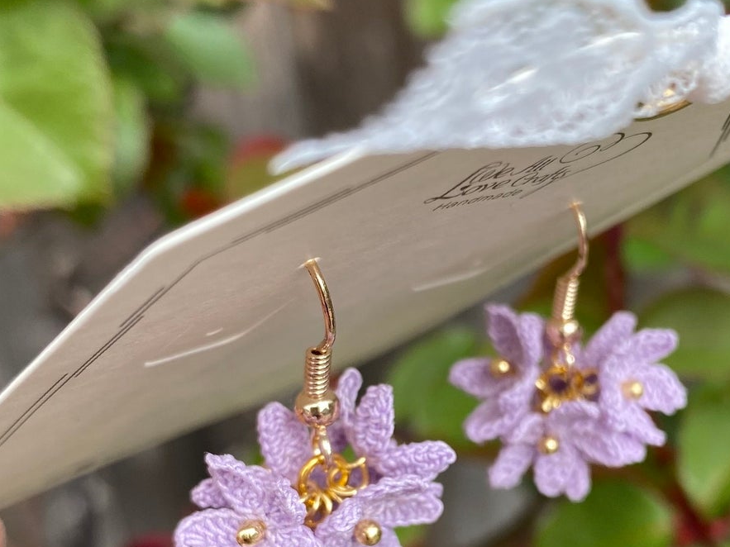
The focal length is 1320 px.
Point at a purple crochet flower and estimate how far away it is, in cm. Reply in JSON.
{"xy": [570, 397], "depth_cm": 14.4}
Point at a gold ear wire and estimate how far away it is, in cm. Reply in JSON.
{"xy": [319, 362], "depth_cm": 11.9}
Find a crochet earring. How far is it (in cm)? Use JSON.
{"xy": [317, 493], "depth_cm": 12.6}
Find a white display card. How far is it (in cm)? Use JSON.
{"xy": [265, 299], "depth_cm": 11.8}
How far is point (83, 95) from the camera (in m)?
0.15
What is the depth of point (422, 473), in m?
0.12
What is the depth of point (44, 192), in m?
0.14
